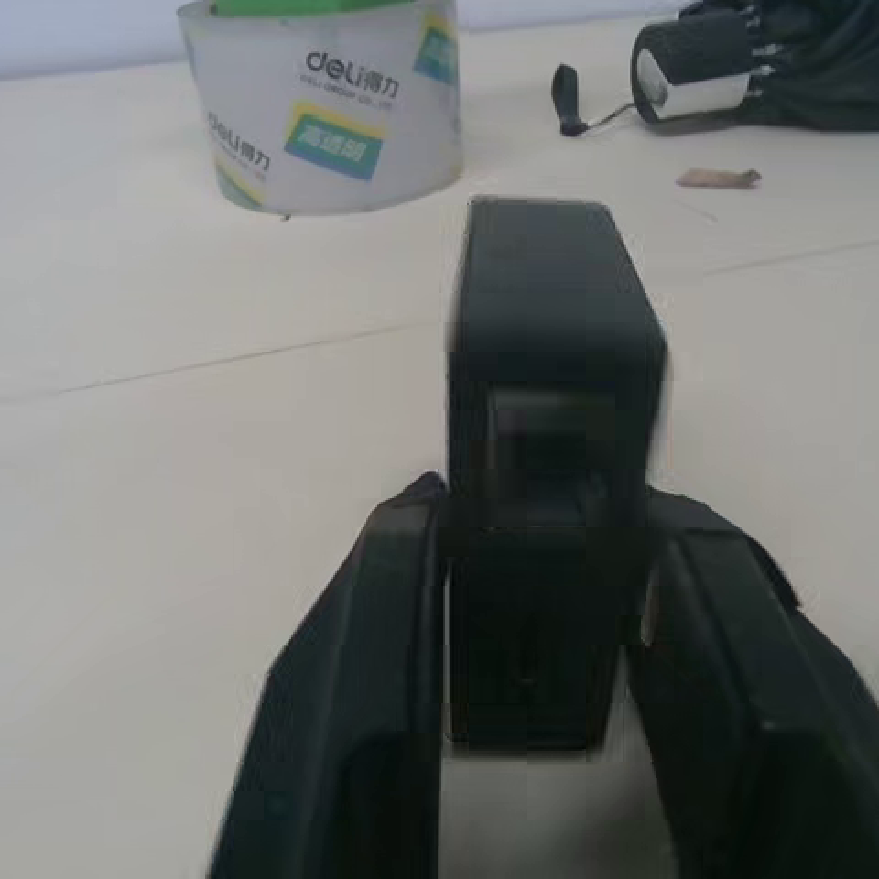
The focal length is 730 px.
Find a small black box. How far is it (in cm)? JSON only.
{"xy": [555, 347], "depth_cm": 7.3}
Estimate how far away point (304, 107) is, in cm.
24.1
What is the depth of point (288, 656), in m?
0.065
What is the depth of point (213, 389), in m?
0.183
